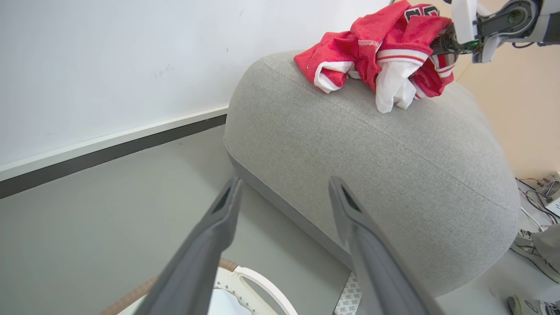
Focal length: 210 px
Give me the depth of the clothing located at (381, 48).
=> 0.317 metres
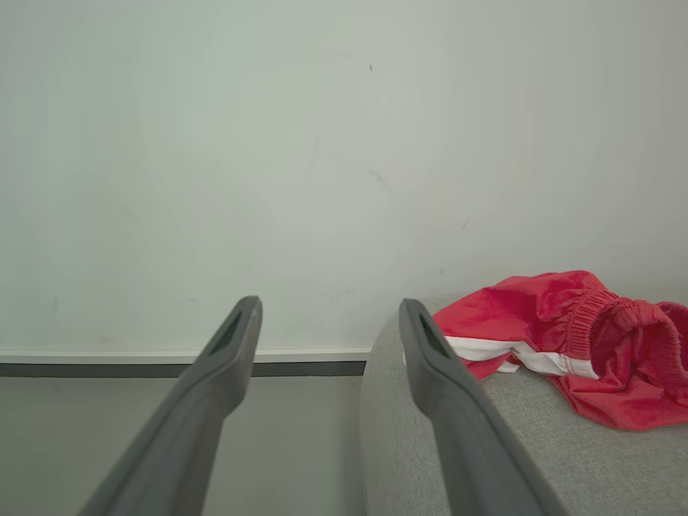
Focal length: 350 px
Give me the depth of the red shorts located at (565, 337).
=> 0.260 metres
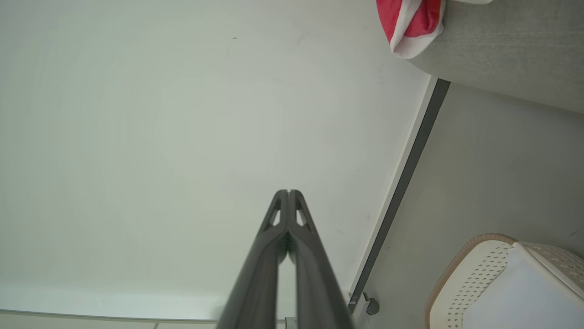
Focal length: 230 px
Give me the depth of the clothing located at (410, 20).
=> 0.219 metres
